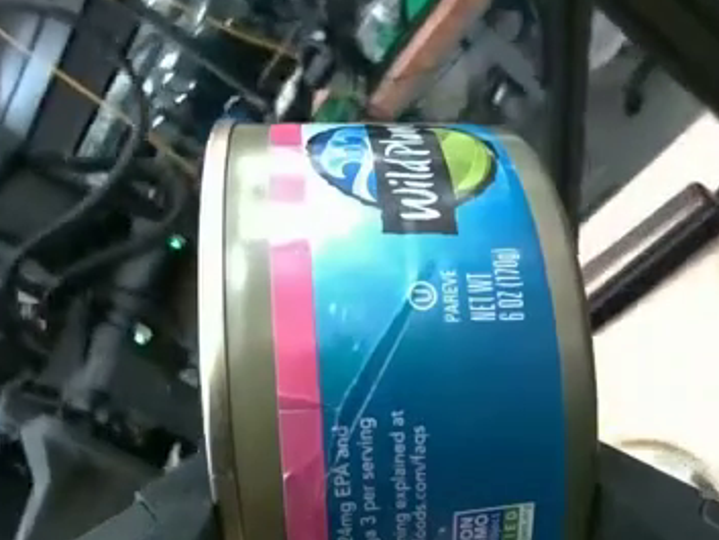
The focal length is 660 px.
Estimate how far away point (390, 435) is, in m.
0.07
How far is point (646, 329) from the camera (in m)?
0.28
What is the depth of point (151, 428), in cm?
25.9
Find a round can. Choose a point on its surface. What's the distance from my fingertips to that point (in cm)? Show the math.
Where the fingertips would meet: at (395, 449), depth ≈ 11.0 cm
Round can: at (394, 327), depth ≈ 7.7 cm
Forward = object depth - fingertip depth = 7.7 - 11.0 = -3.3 cm
Right of the fingertips ≈ -0.3 cm
Down from the fingertips ≈ -2.0 cm
Straight-line distance = √(forward² + right² + down²) = √((-3.3)² + (-0.3)² + (-2.0)²) = 3.9 cm
